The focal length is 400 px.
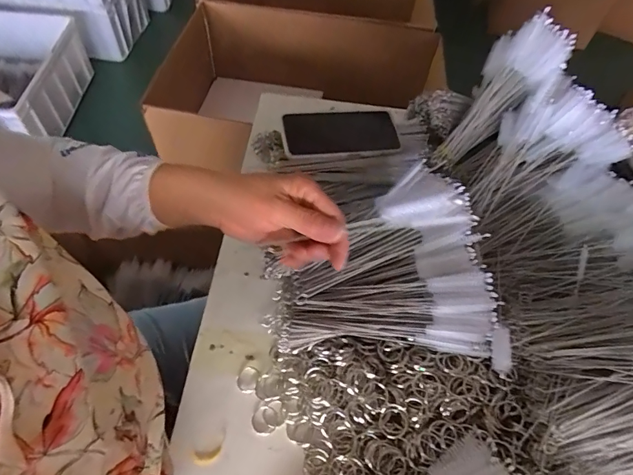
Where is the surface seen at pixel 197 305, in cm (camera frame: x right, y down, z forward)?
(-17.1, 9.8, 57.9)

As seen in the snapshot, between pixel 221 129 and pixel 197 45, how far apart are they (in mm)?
469

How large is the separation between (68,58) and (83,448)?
1.821 metres

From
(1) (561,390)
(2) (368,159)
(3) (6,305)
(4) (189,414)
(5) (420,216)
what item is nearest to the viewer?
(3) (6,305)

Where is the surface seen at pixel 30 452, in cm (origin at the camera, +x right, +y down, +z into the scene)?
(-13.4, 10.1, 18.7)

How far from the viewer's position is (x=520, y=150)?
1.614 feet

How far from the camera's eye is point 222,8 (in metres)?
0.958

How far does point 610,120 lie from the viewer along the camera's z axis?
0.486m

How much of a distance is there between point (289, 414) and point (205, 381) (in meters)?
0.091

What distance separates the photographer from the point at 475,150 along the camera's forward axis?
1.832 feet

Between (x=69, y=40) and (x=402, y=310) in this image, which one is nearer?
(x=402, y=310)

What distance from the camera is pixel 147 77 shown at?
1.843 meters

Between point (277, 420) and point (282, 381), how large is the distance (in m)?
0.037

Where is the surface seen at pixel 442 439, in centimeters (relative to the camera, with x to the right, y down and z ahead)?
(10.9, 17.5, 34.6)

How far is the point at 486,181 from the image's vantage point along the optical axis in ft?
1.710

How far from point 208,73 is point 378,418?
3.335 feet

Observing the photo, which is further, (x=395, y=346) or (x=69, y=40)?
(x=69, y=40)

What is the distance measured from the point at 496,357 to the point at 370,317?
0.124m

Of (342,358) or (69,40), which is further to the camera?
(69,40)

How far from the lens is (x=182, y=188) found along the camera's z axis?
1.119 feet

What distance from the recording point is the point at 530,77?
49.1cm

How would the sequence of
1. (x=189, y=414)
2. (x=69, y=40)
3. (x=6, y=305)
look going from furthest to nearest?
(x=69, y=40) → (x=189, y=414) → (x=6, y=305)

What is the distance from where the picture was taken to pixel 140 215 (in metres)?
0.361
